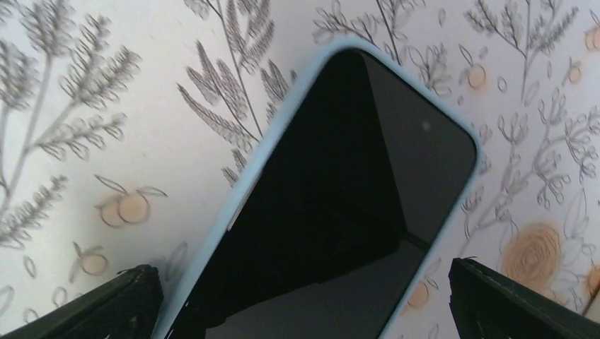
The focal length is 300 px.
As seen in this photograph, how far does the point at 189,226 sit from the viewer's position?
3.83 inches

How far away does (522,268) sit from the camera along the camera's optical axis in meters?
0.146

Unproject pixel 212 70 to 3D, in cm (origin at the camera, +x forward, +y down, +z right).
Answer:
(9.1, -3.1, -2.7)

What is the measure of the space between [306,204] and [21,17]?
3.61 inches

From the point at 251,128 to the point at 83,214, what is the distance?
0.181 ft

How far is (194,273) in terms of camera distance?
0.321 feet

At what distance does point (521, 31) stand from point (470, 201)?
7.3 centimetres

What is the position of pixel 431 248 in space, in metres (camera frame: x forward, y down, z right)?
(0.123, 0.031, 0.053)

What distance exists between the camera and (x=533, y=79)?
0.421 feet

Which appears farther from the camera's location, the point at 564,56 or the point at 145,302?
the point at 564,56

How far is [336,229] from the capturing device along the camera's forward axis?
0.106m

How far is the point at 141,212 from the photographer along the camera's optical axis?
0.092m

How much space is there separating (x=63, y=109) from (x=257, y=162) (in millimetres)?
55

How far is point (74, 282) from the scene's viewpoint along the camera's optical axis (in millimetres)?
90

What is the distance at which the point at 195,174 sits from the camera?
0.095m

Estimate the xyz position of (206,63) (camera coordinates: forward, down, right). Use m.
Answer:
(0.091, -0.033, -0.028)

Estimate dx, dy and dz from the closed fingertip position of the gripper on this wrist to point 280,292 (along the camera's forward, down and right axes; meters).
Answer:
(0.009, 0.007, -0.009)

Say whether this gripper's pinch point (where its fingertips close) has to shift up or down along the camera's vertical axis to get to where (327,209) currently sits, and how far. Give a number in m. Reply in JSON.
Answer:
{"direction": "up", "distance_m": 0.021}

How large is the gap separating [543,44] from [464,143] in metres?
0.059

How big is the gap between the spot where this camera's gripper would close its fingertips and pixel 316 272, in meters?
0.013

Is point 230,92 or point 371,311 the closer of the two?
point 230,92

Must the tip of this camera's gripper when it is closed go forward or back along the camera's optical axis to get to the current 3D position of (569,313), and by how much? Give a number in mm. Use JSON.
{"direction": "back", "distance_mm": 35}

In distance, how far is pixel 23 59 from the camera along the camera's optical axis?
0.256 feet

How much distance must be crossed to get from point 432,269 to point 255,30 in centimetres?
11.7
